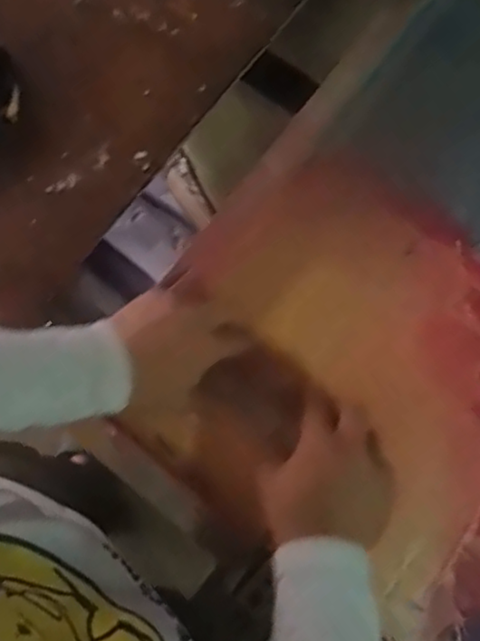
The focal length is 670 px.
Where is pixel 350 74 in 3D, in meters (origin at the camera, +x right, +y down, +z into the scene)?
(0.111, -0.247, 0.666)

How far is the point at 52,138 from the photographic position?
0.657 meters

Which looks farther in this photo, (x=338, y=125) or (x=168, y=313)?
(x=338, y=125)

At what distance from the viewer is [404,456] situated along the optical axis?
621mm

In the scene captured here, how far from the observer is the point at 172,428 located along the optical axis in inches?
24.41

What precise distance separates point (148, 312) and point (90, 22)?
1.223ft

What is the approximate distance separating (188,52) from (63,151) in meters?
0.170

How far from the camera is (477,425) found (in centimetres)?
62.3

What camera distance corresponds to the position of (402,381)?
0.628 m

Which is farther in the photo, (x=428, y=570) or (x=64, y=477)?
(x=64, y=477)

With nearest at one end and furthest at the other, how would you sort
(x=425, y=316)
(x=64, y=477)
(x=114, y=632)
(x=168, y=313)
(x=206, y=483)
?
(x=114, y=632) → (x=168, y=313) → (x=206, y=483) → (x=425, y=316) → (x=64, y=477)

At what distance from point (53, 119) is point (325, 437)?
1.354 feet

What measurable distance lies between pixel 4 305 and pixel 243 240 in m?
0.241

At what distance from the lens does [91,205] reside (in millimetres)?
649

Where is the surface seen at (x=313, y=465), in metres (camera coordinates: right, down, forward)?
(0.053, 0.105, 0.502)

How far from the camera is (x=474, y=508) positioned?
0.610 m

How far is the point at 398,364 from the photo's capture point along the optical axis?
63.0 centimetres

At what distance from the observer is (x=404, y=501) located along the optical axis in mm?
618

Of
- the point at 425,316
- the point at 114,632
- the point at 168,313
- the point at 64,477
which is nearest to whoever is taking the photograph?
the point at 114,632

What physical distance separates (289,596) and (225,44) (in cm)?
52.6

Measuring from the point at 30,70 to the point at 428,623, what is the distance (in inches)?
25.24

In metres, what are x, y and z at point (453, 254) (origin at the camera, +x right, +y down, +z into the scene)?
(0.204, -0.064, 0.657)
